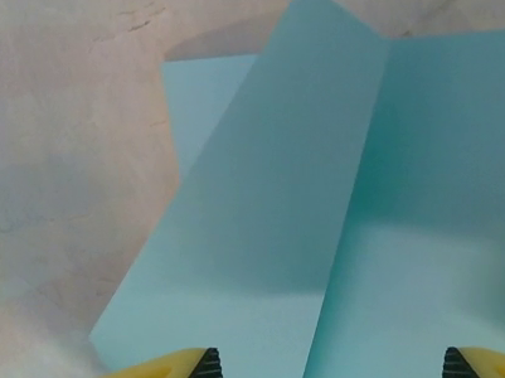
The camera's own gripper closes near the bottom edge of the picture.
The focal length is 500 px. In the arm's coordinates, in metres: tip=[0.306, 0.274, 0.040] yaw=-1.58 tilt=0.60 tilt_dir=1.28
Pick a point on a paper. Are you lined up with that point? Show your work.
Paper: pixel (426, 262)
Going straight down, the gripper lands at: (397, 305)
Gap right in the image ≈ 0.007 m
Gap up in the image ≈ 0.013 m
Image right, in the arm's axes = (cos(yaw), sin(yaw)) = (cos(-1.58), sin(-1.58)) = (-0.009, -1.000)
Image up, in the arm's axes = (-sin(yaw), cos(yaw)) = (1.000, -0.009)
Move = gap right × image right + gap up × image up = 0.007 × (-0.009, -1.000) + 0.013 × (1.000, -0.009) = (0.013, -0.007) m
Goal = tip + move = (0.306, 0.274) + (0.013, -0.007) = (0.319, 0.267) m
Distance to move = √(0.013² + (-0.007)²) = 0.015 m
Lined up (within 0.02 m)? 0.015 < 0.02, so yes
